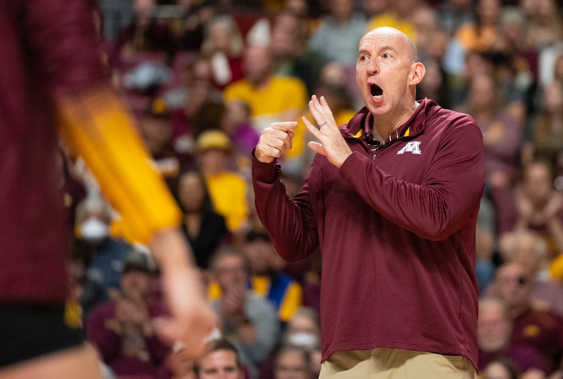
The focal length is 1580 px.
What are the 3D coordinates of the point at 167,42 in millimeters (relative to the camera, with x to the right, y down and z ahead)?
(-1719, -2221, 23859)

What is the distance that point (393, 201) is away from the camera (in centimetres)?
617

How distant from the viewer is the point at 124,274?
46.7 ft

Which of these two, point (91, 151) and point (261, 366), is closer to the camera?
point (91, 151)

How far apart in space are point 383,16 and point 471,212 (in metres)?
14.6

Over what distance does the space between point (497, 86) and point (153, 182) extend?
15499 millimetres

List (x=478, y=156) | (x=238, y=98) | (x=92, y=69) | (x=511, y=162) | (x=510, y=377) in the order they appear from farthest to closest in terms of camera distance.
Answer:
(x=238, y=98), (x=511, y=162), (x=510, y=377), (x=478, y=156), (x=92, y=69)

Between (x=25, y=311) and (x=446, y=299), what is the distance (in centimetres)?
338

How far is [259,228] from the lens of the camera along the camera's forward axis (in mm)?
15406

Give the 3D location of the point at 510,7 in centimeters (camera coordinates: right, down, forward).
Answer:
(323, -256, 2223)

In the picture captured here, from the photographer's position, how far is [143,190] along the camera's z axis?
3086 mm

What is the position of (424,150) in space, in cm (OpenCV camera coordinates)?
(61, -16, 668)

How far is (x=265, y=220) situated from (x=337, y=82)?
392 inches

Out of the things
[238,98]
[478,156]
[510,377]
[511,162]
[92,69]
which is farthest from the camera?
[238,98]

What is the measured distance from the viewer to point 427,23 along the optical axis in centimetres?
1928

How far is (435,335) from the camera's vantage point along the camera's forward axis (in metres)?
6.24

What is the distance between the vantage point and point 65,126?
317 centimetres

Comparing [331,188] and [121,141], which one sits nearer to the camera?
[121,141]

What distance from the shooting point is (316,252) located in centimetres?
1461

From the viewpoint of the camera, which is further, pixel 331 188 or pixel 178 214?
pixel 331 188

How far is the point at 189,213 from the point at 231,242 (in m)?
0.55

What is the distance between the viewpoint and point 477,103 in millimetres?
17516

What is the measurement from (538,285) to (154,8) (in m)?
11.9
